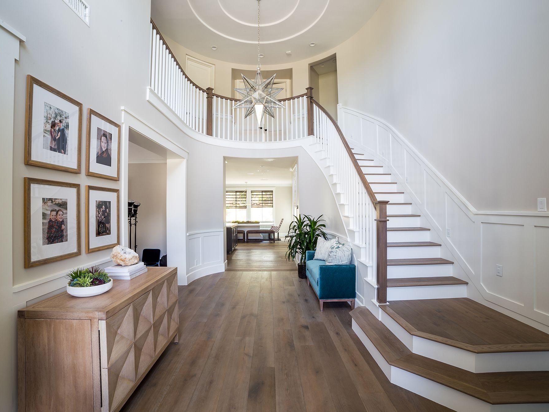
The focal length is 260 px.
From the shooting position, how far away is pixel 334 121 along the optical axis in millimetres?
4512

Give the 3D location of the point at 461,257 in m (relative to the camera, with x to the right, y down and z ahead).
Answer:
(2.13, 0.59, 2.92)

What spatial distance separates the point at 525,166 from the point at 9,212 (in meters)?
3.77

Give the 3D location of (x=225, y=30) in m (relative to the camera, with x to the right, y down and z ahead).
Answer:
(-1.09, -3.95, 5.73)

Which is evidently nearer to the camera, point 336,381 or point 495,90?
point 336,381

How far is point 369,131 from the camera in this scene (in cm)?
533

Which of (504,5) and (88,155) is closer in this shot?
(88,155)

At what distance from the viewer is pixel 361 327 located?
2.56m

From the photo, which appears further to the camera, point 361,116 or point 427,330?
point 361,116

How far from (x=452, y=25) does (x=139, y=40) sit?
372 centimetres

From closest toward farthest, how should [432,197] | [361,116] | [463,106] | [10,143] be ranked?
[10,143] → [463,106] → [432,197] → [361,116]

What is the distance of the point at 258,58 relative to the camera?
6579 mm

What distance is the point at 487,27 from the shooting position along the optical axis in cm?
260

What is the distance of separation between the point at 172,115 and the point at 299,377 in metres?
3.71

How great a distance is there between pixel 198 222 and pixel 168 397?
347cm

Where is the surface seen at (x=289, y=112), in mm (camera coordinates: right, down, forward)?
(390, -2452, 6710)

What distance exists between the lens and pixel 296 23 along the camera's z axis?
5.63 metres

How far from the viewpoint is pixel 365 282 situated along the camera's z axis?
119 inches

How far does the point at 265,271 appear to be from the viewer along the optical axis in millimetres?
5600

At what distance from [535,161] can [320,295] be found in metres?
2.52

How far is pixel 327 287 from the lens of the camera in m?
3.35

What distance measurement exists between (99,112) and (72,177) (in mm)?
676

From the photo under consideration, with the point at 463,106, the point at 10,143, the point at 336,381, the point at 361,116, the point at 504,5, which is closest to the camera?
the point at 10,143
